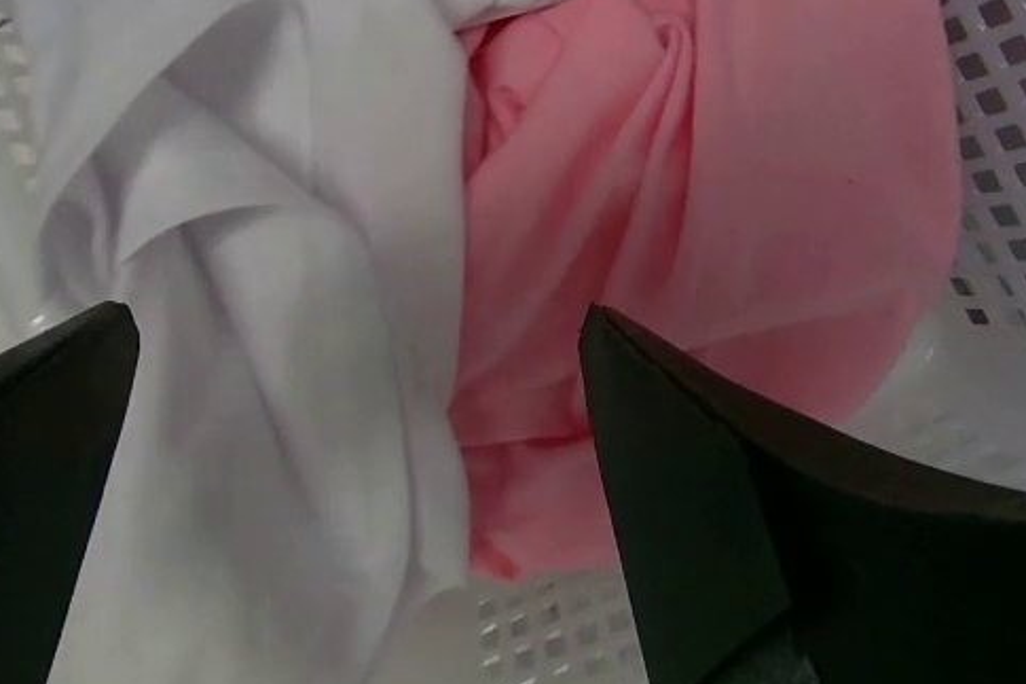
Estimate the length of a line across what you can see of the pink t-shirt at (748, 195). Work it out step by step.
Real size ~ 12.8 cm
Opposite edges: (466, 187), (956, 201)
Size in pixels = sqrt((956 - 466)**2 + (201 - 187)**2) = 490 px
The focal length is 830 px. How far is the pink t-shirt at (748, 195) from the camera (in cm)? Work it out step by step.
Depth = focal length * real size / size in pixels = 830 * 12.8 / 490 = 21.7 cm
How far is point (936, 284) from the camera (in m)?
0.221
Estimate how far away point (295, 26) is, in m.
0.206
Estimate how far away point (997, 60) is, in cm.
20.2
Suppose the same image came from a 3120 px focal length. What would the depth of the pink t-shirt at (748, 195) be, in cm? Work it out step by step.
Depth = focal length * real size / size in pixels = 3120 * 12.8 / 490 = 81.5 cm
